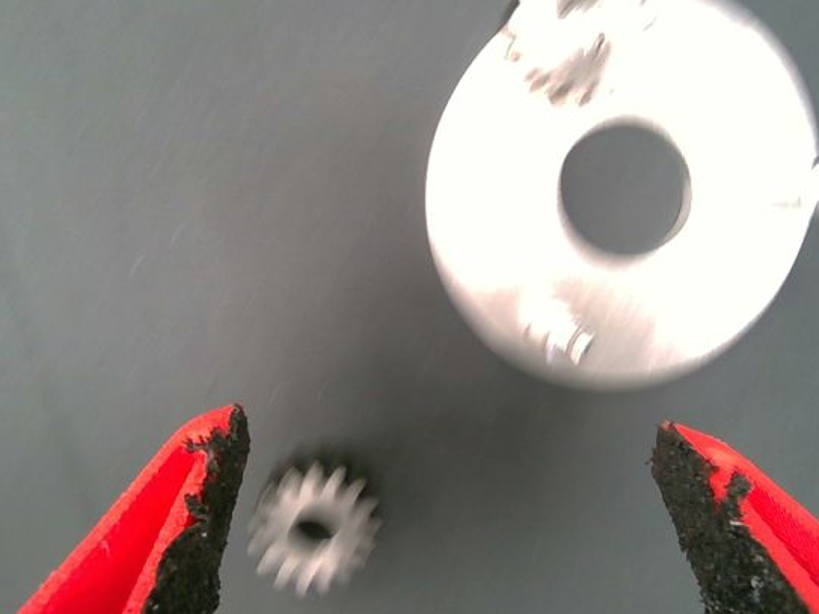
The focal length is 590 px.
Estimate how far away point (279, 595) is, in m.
0.222
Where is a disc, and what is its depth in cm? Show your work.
Location: (492, 240)
Edge pixels: (505, 356), (739, 8)
Apparent size = √((739 - 505)² + (356 - 8)²) = 419 px
Real size ≈ 14.2 cm
Distance from the camera = focal length × real size / apparent size = 590 × 14.2 / 419 = 20.0 cm
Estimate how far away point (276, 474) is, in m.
0.215
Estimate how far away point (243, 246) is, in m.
0.201
